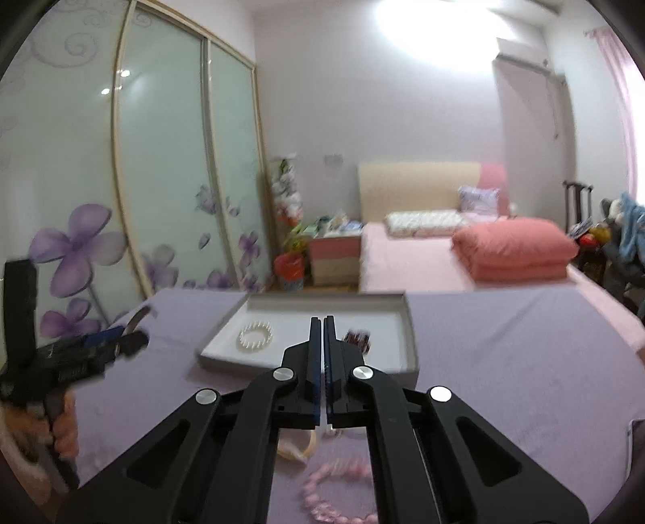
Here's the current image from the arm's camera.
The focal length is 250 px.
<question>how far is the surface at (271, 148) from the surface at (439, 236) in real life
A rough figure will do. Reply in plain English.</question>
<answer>Straight-line distance, the surface at (439, 236) to the surface at (271, 148): 1.7 m.</answer>
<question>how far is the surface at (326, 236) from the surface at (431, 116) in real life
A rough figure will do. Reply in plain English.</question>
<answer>Straight-line distance, the surface at (431, 116) to the surface at (326, 236): 1.5 m.</answer>
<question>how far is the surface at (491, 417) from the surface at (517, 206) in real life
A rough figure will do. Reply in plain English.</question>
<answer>Straight-line distance, the surface at (517, 206) to the surface at (491, 417): 2.6 m.</answer>
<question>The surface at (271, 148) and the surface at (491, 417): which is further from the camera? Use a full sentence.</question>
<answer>Given the surface at (271, 148) and the surface at (491, 417), the farther one from the lens is the surface at (271, 148).</answer>
